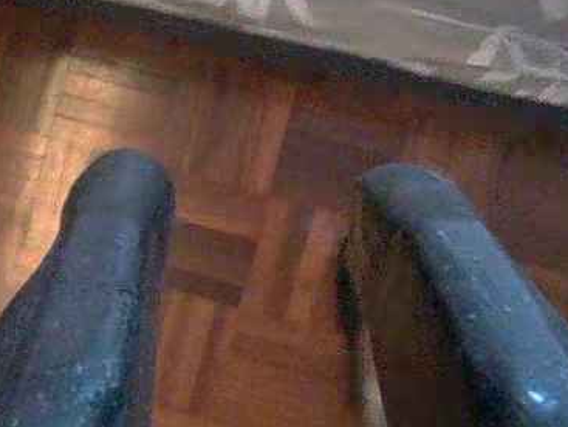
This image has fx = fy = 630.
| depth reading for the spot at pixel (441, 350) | 7.0 cm. |
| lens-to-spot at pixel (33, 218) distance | 67.5 cm. |
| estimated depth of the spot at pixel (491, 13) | 37.8 cm. |
